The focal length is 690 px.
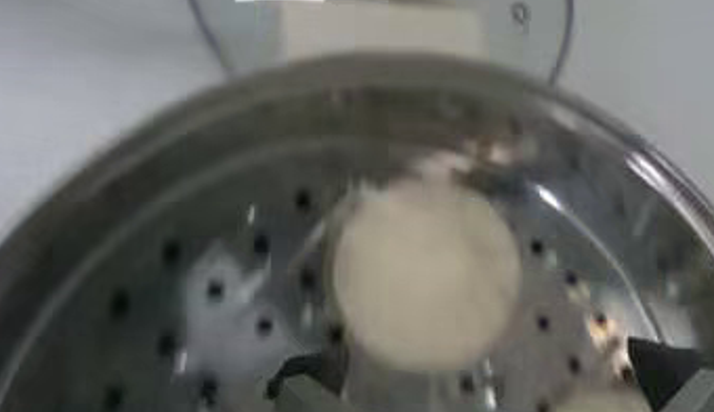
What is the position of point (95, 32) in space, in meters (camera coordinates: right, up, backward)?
(-0.158, 0.107, -0.451)

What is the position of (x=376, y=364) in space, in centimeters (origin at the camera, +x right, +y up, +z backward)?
(0.9, -6.4, -28.1)

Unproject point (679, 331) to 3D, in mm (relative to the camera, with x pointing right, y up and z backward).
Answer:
(139, -54, -282)

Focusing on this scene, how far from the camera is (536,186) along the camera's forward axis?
0.999 feet

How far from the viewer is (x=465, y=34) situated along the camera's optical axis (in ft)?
0.884

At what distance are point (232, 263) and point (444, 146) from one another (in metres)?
0.100

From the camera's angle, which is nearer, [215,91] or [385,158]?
[215,91]

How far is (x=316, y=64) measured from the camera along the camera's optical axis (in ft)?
0.754

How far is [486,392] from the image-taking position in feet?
0.943

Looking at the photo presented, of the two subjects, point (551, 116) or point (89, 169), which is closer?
point (89, 169)

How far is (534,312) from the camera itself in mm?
302

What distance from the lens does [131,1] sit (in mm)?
461

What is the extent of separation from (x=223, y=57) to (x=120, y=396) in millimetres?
258

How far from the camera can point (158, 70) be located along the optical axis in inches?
17.82

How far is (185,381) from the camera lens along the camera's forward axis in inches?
10.48

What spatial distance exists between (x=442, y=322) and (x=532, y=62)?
312 millimetres

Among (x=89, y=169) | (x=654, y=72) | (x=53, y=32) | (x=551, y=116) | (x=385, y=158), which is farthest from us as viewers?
(x=654, y=72)

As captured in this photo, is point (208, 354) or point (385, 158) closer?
point (208, 354)

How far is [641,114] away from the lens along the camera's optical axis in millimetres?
513

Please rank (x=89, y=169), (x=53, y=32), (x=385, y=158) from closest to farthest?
1. (x=89, y=169)
2. (x=385, y=158)
3. (x=53, y=32)

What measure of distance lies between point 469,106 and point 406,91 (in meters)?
0.027

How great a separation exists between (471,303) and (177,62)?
0.287 m

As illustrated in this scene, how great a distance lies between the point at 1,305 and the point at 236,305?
8.8 centimetres
